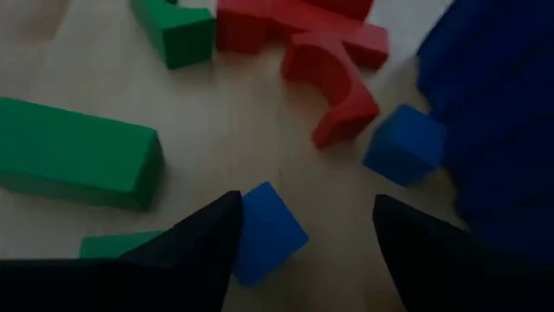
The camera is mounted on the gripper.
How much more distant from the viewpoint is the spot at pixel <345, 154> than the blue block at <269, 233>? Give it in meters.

The spot at pixel <345, 154> is farther by 0.065 meters.

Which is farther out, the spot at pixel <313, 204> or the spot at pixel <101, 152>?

The spot at pixel <313, 204> lies farther out.

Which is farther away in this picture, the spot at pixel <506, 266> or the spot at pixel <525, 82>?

The spot at pixel <525, 82> is farther.

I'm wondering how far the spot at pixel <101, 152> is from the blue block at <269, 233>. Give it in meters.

Around 0.073 meters, point to point.

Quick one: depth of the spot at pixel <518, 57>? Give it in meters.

Looks like 0.124 meters.

